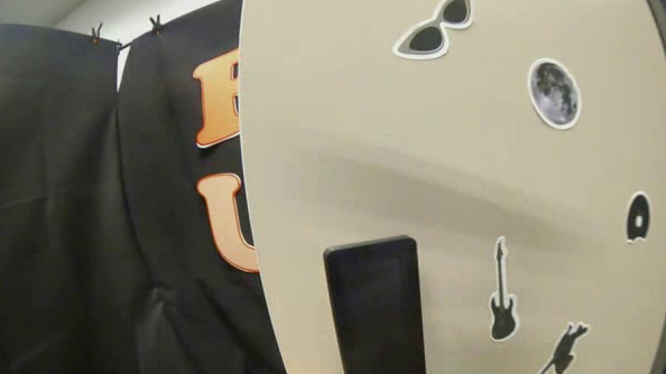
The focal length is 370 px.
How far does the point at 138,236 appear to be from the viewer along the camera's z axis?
3.112 ft

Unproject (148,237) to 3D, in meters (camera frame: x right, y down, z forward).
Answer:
(-0.527, 0.131, 0.939)

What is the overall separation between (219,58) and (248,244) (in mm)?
557

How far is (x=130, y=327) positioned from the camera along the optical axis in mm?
870

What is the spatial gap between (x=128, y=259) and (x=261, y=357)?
0.494m

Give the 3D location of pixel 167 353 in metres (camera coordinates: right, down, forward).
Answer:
(-0.502, 0.494, 0.871)

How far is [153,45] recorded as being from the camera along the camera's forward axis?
98.7 centimetres

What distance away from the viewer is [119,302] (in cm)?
88.0

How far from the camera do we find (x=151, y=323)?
888 mm

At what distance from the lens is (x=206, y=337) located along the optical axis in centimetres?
89.0

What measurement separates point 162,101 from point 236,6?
0.359 metres

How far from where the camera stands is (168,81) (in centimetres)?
94.6

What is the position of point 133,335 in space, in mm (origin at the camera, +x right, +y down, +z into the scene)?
(-603, 432, 867)

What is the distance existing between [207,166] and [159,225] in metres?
0.240

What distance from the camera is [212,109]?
88.7 centimetres

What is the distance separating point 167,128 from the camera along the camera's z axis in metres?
0.934
